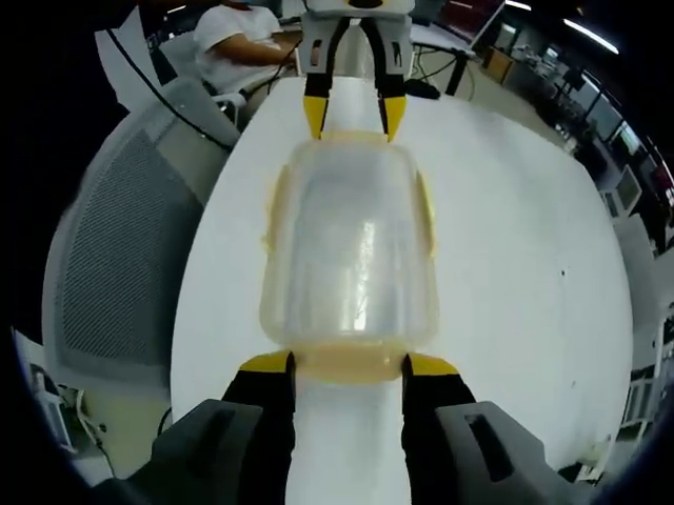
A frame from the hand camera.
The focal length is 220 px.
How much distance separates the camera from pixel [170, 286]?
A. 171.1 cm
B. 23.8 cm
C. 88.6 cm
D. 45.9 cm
B
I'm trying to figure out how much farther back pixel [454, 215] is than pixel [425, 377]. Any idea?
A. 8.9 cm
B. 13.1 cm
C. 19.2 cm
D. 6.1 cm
C
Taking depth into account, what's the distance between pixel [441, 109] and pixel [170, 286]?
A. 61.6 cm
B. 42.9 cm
A
